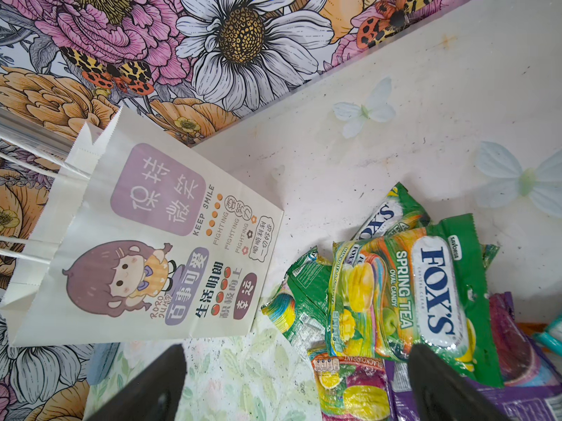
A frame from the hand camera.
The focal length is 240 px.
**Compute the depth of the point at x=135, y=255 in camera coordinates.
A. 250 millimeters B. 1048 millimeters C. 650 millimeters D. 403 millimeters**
A

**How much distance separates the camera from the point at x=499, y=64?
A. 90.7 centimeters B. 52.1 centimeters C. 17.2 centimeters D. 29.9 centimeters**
D

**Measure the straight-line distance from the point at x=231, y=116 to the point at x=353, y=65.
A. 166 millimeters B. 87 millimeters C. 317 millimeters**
C

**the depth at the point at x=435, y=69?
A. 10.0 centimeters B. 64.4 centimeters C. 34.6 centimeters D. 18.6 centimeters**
C

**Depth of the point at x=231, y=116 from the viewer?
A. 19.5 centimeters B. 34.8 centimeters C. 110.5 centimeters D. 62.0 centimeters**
D

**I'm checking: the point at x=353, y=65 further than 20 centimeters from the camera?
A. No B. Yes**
B

